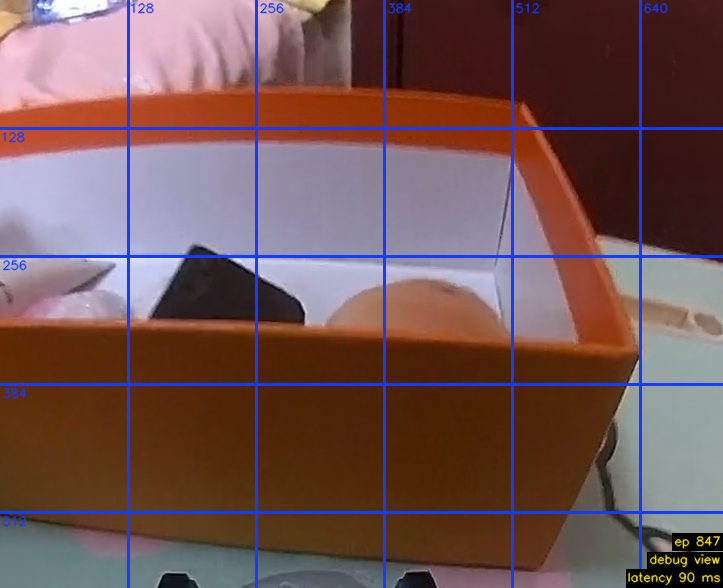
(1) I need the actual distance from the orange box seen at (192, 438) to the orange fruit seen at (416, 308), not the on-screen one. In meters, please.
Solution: Around 0.076 m.
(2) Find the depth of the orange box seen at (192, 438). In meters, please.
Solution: Around 0.118 m.
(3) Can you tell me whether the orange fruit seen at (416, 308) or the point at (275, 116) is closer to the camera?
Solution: The orange fruit seen at (416, 308).
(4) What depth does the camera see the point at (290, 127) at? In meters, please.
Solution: Around 0.211 m.
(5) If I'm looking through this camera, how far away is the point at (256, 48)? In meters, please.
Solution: Around 0.686 m.
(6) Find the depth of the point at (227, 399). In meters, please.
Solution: Around 0.111 m.
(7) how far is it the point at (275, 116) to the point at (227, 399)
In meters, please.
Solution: Around 0.126 m.
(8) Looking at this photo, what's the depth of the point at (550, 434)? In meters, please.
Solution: Around 0.112 m.
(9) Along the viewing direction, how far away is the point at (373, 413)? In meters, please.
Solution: Around 0.111 m.
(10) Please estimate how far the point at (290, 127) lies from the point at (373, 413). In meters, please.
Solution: Around 0.128 m.
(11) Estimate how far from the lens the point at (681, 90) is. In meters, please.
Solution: Around 0.768 m.
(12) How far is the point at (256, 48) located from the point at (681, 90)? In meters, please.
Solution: Around 0.549 m.
